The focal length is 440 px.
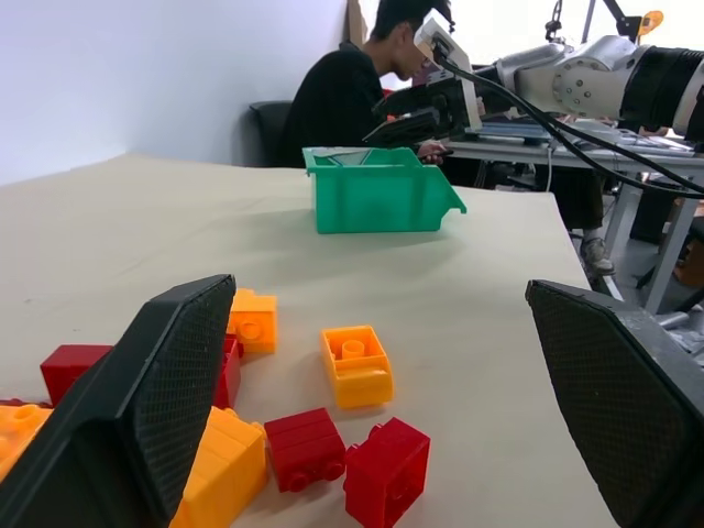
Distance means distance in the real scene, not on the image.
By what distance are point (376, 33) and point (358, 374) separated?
1193 millimetres

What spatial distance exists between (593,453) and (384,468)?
10.2 centimetres

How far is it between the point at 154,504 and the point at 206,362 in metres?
0.026

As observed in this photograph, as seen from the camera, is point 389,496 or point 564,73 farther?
point 564,73

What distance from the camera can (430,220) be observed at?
47.6cm

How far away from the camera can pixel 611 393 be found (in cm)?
7.1

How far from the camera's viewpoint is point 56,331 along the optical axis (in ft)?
0.953

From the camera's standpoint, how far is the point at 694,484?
0.187 ft

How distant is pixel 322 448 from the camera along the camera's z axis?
181 millimetres

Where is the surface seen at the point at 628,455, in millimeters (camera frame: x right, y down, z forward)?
(44, 30, 67)

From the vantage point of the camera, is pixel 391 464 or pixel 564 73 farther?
pixel 564 73

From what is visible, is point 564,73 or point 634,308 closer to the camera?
point 634,308

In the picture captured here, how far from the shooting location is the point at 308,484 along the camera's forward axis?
181mm

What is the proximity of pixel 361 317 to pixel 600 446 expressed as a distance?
240 mm

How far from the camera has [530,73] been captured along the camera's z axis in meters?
0.397

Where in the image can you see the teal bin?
(380, 189)

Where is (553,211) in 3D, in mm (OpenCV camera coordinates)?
(272, -72, 578)

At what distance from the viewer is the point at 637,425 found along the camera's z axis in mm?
65
